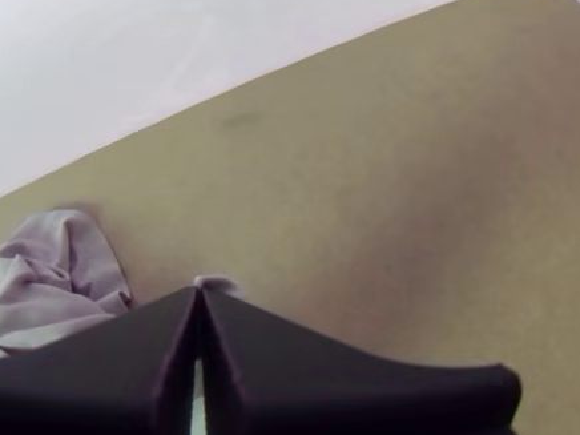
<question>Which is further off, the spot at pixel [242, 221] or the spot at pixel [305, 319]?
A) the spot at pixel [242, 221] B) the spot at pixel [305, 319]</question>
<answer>A</answer>
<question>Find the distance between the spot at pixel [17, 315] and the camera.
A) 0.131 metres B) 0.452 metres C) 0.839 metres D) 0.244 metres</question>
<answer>D</answer>
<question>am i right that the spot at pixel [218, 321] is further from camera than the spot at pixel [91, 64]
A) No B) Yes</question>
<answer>A</answer>
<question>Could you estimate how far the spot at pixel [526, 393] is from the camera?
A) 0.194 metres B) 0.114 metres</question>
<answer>A</answer>
